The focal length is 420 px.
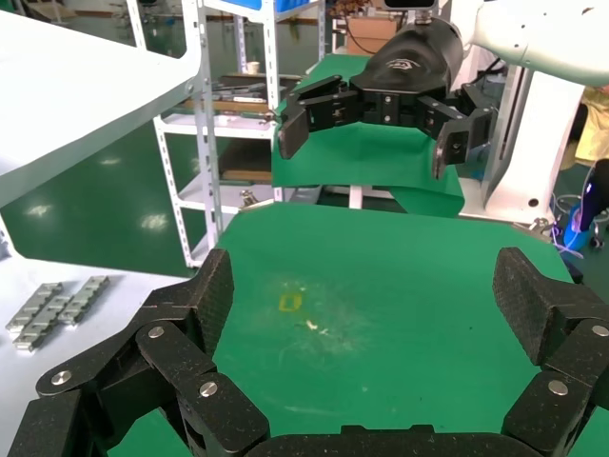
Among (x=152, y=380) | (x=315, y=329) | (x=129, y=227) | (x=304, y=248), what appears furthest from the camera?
(x=129, y=227)

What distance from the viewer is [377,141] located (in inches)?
52.69

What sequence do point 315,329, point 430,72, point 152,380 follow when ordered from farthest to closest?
point 315,329 → point 430,72 → point 152,380

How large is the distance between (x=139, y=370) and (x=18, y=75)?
558 millimetres

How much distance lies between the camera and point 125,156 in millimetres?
2889

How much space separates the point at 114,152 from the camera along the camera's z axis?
9.588 feet

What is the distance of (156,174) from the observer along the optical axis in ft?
8.77

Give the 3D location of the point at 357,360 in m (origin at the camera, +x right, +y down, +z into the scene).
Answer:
(0.065, 0.162, 0.503)

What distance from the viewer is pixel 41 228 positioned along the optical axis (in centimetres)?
217.1

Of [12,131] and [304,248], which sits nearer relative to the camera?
[12,131]

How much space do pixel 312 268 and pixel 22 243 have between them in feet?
6.46

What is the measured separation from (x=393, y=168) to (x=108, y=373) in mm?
1328

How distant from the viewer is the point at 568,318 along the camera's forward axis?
0.11 m

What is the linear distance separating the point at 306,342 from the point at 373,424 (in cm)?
13.4

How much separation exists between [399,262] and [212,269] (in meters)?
0.56

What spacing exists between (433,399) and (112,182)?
8.314ft

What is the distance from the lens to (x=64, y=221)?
2.23 metres

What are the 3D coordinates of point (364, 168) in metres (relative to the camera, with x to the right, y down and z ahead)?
(0.204, -0.199, 1.383)

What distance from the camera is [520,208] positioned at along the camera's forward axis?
5.628 ft

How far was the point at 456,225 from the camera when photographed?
76.7cm

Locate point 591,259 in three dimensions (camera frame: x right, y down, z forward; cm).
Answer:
(150.1, 16.2, 205.3)

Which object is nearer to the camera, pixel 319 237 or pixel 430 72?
pixel 430 72

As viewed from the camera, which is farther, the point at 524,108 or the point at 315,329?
the point at 524,108
